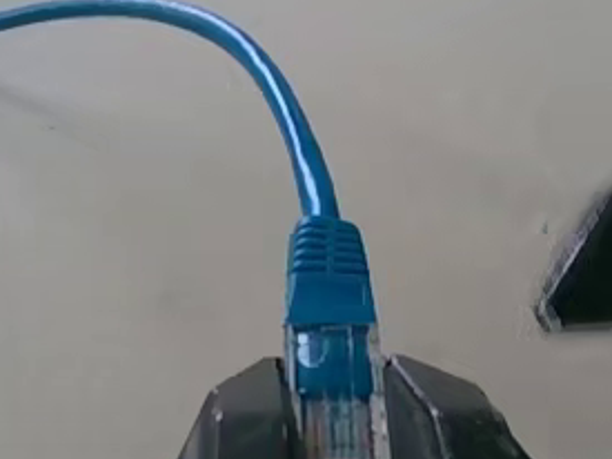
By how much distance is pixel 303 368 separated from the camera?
0.327 feet

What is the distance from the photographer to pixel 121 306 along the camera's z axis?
0.183 metres

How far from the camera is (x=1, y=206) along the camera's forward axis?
0.670ft

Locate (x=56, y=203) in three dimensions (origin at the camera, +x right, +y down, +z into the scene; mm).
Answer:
(-59, -6, 210)

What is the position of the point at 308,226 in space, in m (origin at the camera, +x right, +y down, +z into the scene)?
(0.000, 0.000, 0.123)

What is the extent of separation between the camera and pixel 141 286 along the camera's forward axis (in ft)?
0.624

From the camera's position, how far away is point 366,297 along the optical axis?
0.358 ft

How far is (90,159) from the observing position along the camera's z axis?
0.230 meters

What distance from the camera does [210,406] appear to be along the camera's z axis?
81 millimetres

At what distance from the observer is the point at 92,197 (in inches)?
8.46

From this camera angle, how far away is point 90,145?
0.771ft

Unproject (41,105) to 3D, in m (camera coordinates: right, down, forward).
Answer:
(-0.074, -0.034, 0.248)
